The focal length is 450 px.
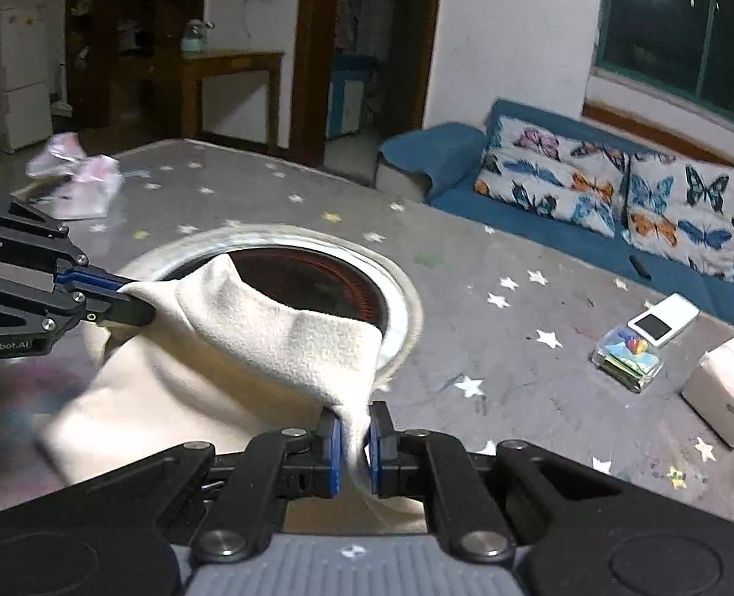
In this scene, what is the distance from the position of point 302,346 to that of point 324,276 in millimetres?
322

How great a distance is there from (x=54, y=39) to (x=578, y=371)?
16.479 feet

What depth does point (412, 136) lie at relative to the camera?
1.564m

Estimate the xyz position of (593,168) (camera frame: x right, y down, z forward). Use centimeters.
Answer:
(96.0, -54.7, 166.1)

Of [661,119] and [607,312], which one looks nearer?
[607,312]

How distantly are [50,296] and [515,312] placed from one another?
0.408 metres

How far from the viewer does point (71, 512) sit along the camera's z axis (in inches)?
2.08

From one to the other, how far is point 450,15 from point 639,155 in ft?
3.675

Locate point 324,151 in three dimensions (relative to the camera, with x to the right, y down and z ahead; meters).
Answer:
(-0.307, -1.086, 3.177)

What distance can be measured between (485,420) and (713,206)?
6.014 ft

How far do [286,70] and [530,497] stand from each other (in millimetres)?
2826

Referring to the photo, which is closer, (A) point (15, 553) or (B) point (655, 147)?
(A) point (15, 553)

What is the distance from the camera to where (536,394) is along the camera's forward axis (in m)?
0.345

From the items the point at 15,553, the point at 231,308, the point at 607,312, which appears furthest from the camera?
the point at 607,312

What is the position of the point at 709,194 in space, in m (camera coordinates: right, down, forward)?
(1.449, -0.439, 1.432)

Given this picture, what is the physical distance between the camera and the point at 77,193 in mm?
504

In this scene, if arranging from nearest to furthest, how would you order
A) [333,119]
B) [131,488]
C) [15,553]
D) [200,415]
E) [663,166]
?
[15,553]
[131,488]
[200,415]
[663,166]
[333,119]

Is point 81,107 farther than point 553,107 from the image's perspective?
Yes

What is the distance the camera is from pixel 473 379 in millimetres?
354

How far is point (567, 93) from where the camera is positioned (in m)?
1.795

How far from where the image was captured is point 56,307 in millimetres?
184

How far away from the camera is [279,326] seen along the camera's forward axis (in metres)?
0.161

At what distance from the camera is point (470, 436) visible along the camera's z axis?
0.994 ft
